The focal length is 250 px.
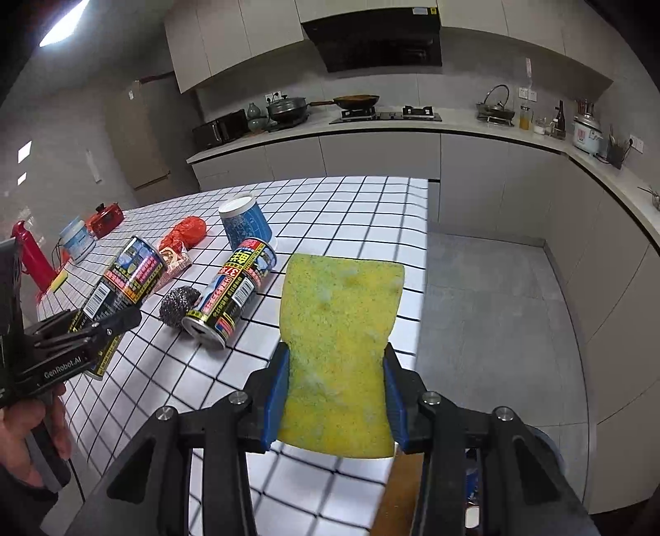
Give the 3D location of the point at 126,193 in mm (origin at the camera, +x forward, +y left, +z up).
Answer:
(2049, 2365, 1046)

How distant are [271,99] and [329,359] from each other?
95.49 inches

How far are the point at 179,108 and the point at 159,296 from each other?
8.138ft

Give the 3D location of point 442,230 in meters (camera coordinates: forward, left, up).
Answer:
(1.669, -0.791, 0.384)

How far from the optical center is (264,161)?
1.693 m

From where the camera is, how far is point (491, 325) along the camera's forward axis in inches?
44.00

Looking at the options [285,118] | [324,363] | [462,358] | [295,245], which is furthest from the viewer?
[285,118]

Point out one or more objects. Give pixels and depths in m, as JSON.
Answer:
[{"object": "checked kitchen table", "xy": [350, 197], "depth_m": 0.441}]

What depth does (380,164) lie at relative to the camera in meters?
1.467

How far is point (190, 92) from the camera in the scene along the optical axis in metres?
1.709

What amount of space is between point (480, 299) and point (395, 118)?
120.6cm

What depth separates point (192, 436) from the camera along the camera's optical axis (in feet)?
0.191

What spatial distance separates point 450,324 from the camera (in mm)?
1181

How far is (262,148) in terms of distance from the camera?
1.614 metres

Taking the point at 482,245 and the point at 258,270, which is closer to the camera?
the point at 258,270

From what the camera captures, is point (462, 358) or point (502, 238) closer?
point (462, 358)

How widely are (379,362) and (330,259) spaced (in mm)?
59

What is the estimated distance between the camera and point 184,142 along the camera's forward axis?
1858mm
